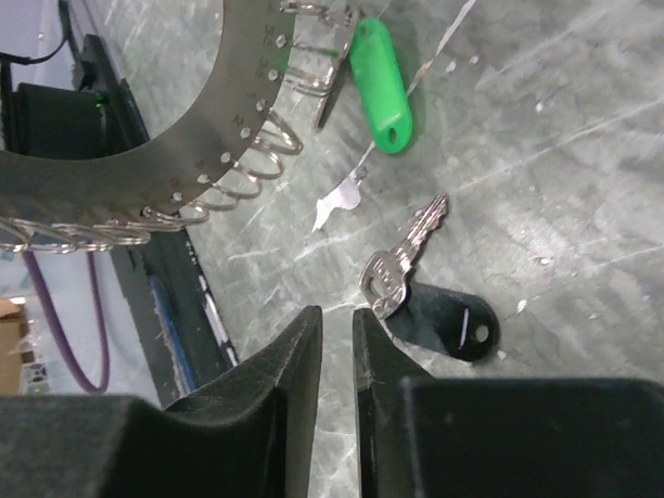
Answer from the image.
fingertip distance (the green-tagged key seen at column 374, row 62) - 92 mm.
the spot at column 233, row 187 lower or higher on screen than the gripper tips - Higher.
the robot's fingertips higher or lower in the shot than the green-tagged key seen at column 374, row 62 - Lower.
